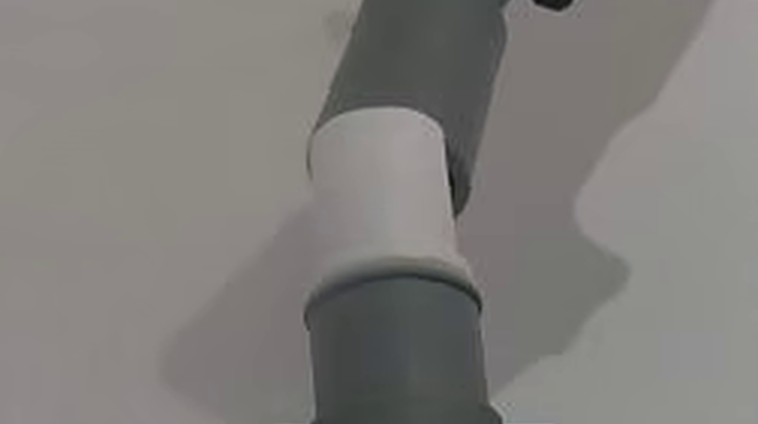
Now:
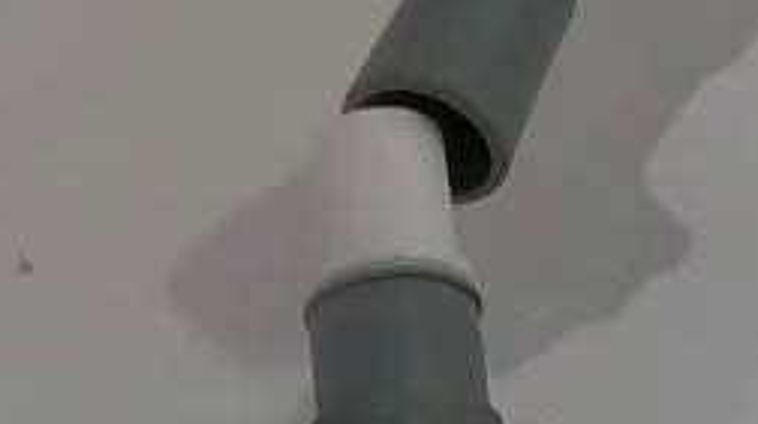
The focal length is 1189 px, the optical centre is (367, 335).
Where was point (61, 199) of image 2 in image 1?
out of view
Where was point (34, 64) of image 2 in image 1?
out of view
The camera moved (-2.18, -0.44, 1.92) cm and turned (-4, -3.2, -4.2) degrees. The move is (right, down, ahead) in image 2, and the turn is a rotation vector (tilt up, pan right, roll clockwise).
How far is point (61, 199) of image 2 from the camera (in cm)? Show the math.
In image 1: out of view, so can't triangulate
Depth by eye ≈ 34.0 cm
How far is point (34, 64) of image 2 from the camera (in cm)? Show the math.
In image 1: out of view, so can't triangulate
Depth by eye ≈ 37.7 cm
